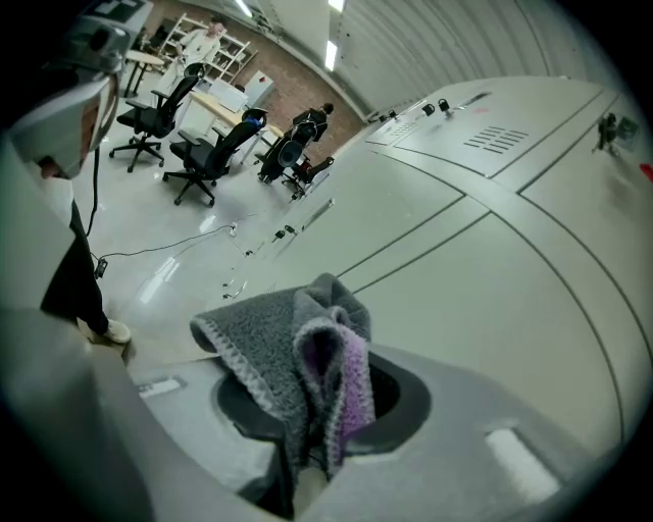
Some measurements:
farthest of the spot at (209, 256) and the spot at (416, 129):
spot at (209, 256)
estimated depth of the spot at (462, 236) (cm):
9.4
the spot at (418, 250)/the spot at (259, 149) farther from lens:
spot at (259, 149)
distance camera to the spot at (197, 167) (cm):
106.7
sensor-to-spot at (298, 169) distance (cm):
326.6
